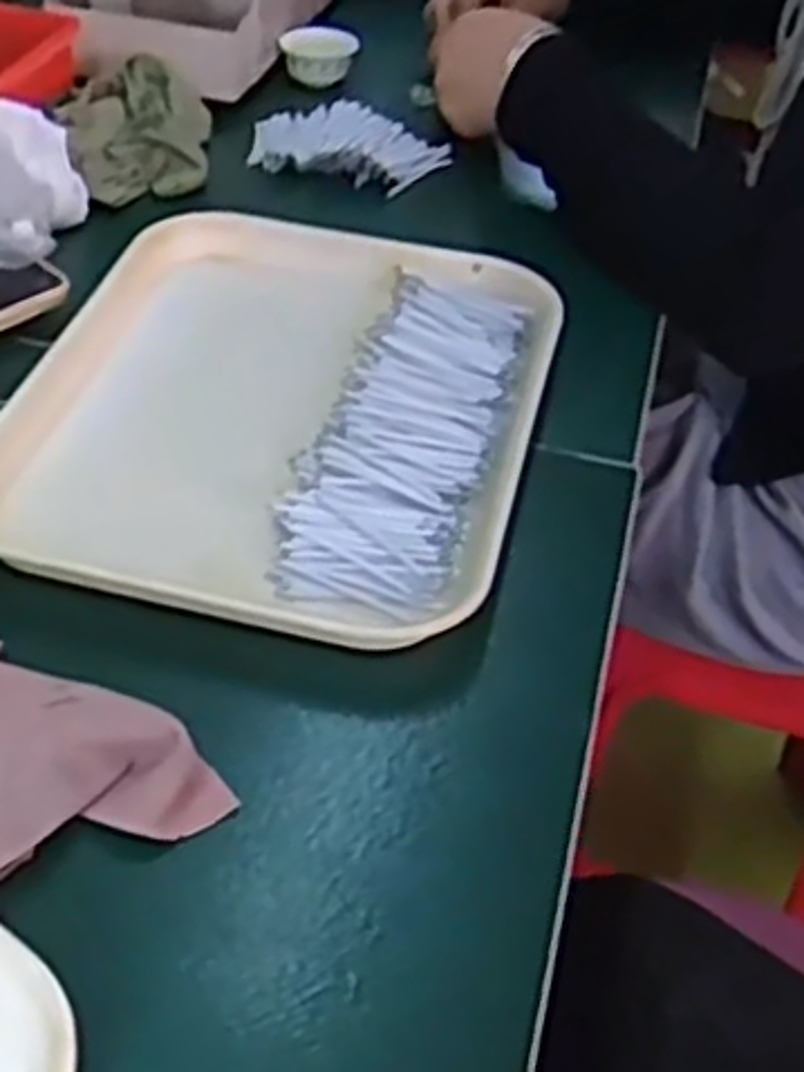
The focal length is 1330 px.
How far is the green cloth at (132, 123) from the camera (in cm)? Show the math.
Opposite edges: (113, 66), (174, 198)
Actual size ≈ 9.1 cm
Apparent size = √((174 - 113)² + (198 - 66)²) = 145 px
Distance = focal length · actual size / apparent size = 1330 · 9.1 / 145 = 83.5 cm
